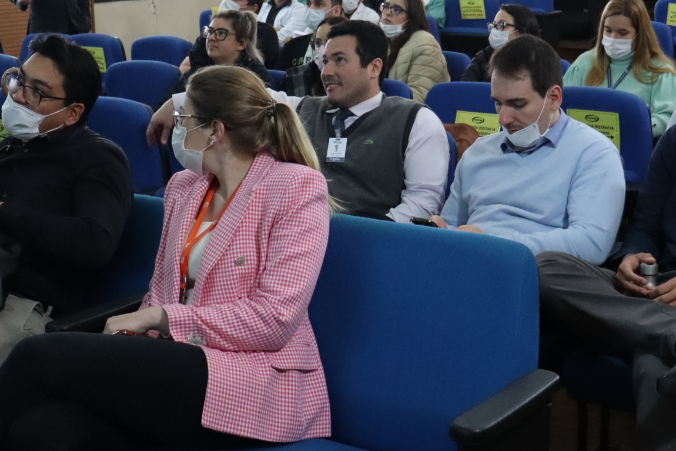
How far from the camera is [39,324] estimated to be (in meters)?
2.70

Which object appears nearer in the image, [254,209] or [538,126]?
[254,209]

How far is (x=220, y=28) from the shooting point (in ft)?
15.5

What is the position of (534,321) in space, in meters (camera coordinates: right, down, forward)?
(0.36, 0.17, 2.06)

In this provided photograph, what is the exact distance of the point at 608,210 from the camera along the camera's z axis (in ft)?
9.29

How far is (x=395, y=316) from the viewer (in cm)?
221

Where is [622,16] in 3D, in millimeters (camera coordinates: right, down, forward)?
(1110, -816, 4351)

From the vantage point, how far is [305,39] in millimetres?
6775

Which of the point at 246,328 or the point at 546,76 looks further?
the point at 546,76

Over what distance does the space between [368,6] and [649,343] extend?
5.01m

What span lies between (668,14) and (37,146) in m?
4.38

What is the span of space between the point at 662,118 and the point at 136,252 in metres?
2.41

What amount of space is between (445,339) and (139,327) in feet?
2.03

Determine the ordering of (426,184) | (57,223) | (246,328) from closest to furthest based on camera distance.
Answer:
(246,328), (57,223), (426,184)

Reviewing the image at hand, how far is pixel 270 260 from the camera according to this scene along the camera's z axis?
2.24 m

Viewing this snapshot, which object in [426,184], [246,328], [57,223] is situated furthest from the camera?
[426,184]

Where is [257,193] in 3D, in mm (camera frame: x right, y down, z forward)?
(-162, -65, 2320)

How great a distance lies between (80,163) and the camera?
276cm

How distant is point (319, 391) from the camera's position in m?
2.29

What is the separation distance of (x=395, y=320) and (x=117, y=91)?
3.48 metres

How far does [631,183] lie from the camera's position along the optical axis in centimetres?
360

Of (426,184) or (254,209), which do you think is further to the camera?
(426,184)

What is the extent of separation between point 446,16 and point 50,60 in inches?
208
